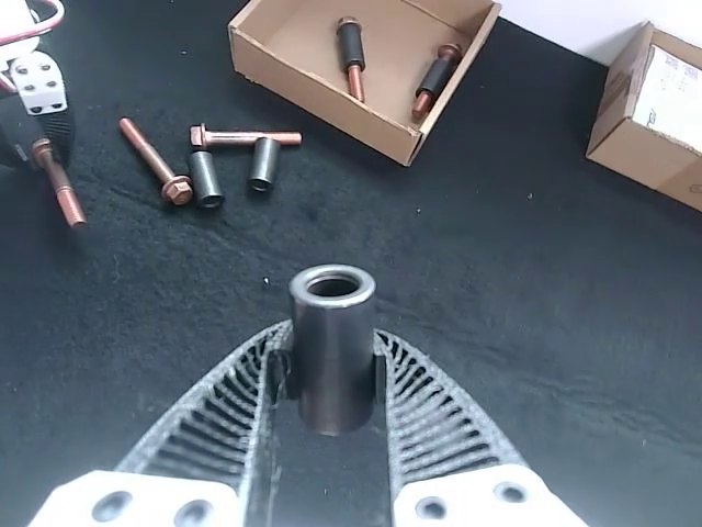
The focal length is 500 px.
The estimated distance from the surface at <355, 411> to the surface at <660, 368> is 12.5 inches.
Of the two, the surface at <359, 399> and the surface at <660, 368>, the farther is the surface at <660, 368>.
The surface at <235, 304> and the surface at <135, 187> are 4.6 inches apart.
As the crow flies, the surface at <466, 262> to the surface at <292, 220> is 5.2 inches.
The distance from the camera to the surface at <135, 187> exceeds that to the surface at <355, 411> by 9.3 inches.
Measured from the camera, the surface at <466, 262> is 14.5 inches away.
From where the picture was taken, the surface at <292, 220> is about 14.4 inches away.
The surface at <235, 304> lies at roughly 13.1 inches from the camera.
